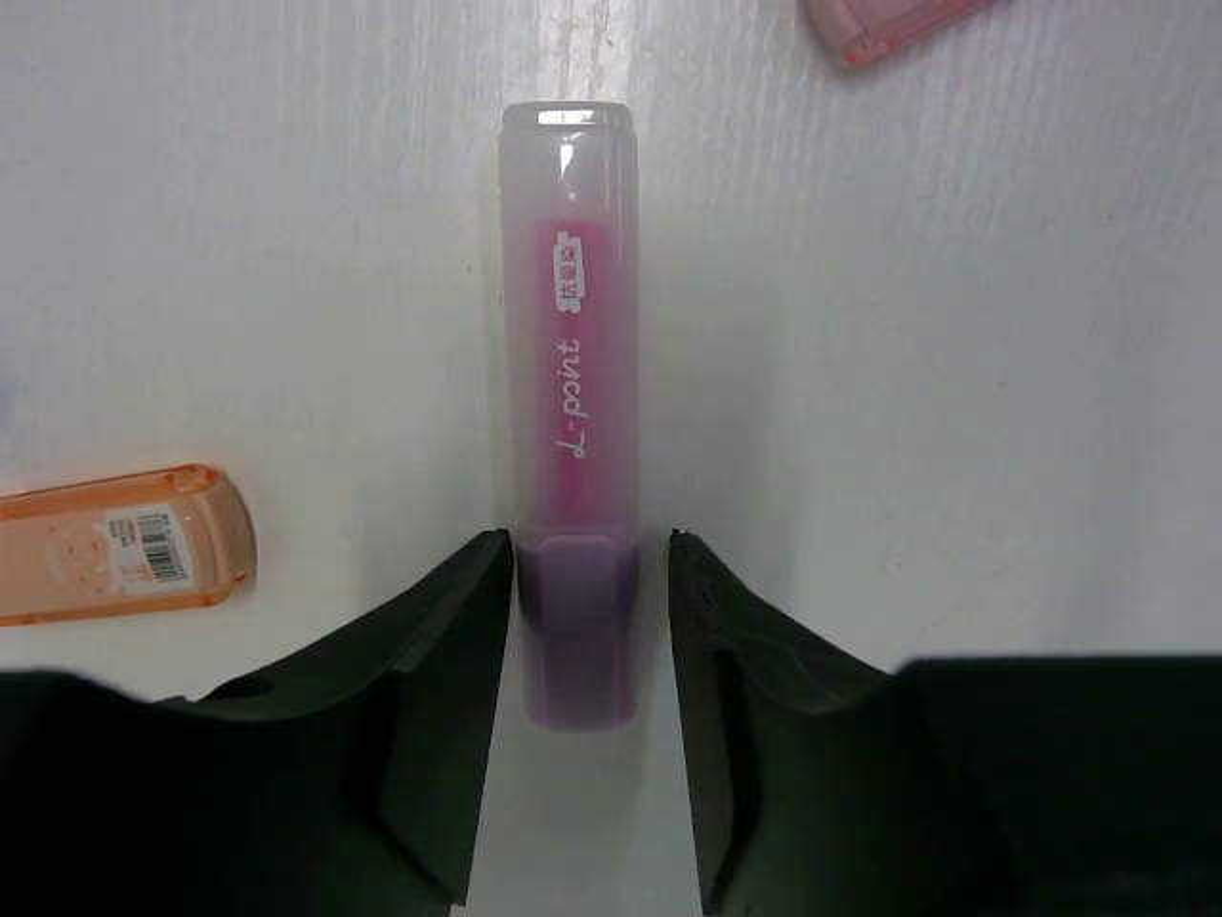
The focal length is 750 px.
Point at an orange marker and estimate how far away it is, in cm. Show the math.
Location: (159, 539)
Opposite edges: (117, 478), (130, 615)
Span in pixels = √((130 − 117)² + (615 − 478)²) = 138 px
True span ≈ 2.7 cm
Depth = focal length × true span ÷ span in pixels = 750 × 2.7 ÷ 138 = 14.7 cm
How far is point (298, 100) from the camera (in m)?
0.128
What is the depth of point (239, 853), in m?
0.050
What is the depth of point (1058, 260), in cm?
13.9
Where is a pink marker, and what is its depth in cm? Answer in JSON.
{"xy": [566, 151], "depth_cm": 12.1}
